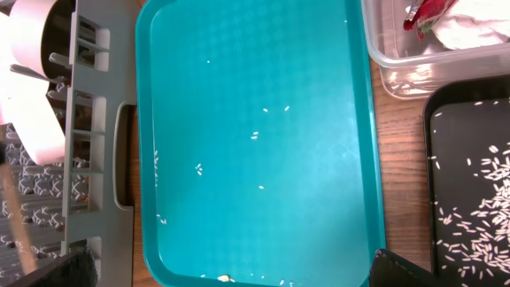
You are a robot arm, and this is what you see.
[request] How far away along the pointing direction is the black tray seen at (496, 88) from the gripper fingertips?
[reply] 16.5 cm.
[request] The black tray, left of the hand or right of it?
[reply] Right.
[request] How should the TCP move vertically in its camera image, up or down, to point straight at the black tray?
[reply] Up.
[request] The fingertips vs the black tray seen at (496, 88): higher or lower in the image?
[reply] Lower.
